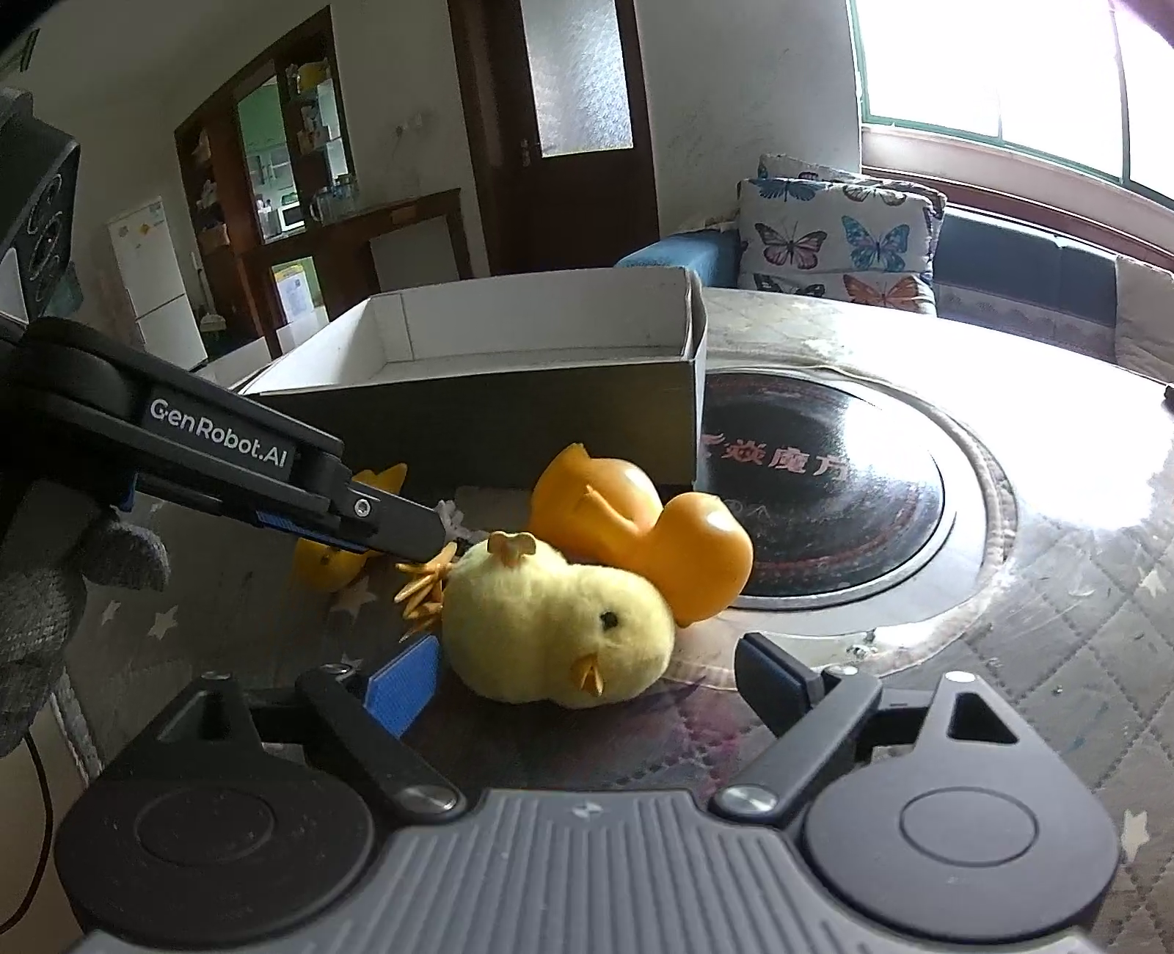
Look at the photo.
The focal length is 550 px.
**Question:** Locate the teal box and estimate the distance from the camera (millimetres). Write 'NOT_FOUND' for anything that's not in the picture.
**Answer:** NOT_FOUND

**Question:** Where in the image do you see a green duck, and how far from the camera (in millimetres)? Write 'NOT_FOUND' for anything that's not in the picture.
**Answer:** NOT_FOUND

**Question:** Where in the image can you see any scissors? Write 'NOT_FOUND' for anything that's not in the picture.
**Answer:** NOT_FOUND

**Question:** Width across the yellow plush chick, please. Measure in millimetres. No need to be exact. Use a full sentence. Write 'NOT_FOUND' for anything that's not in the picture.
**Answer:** The yellow plush chick has a width of 50 mm.

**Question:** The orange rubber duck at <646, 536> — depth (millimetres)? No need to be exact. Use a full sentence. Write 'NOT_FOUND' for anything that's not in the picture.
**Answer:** Relative to the camera, the orange rubber duck at <646, 536> sits at a depth of 197 mm.

